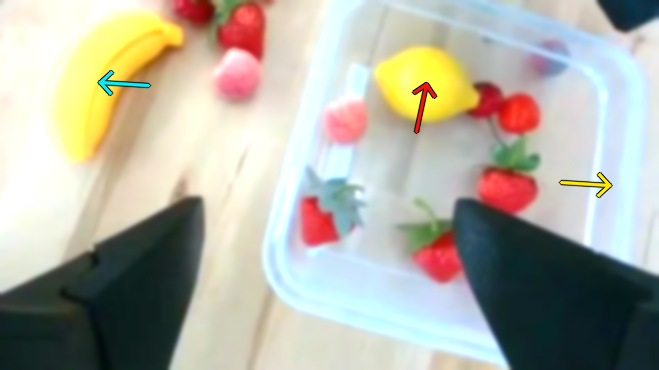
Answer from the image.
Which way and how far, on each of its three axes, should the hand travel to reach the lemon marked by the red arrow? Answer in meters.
0.064 metres right, 0.003 metres up, 0.139 metres forward

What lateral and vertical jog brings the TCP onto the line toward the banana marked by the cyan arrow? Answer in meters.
0.114 metres left, 0.006 metres up

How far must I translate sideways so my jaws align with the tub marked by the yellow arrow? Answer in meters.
0.200 metres right

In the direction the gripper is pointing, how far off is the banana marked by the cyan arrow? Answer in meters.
About 0.132 metres

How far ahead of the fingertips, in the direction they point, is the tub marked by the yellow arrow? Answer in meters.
About 0.160 metres

